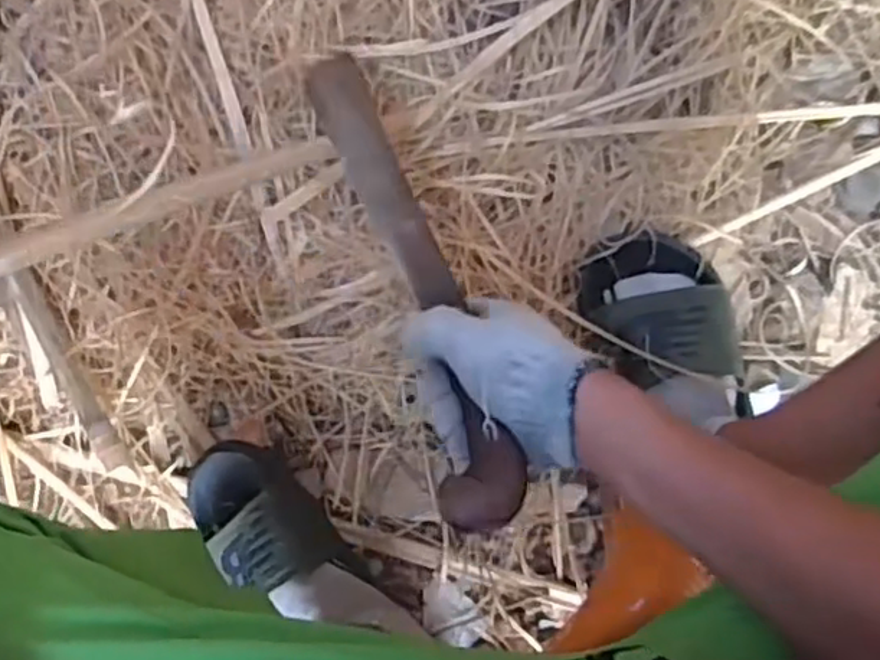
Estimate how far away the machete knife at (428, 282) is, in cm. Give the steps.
Opposite edges: (344, 52), (495, 529)
Physical size across the view ≈ 34.4 cm
Size in the image = √((495 - 344)² + (529 - 52)²) = 500 px
Focal length ≈ 850 px
Distance = focal length · physical size / size in the image = 850 · 34.4 / 500 = 58.5 cm
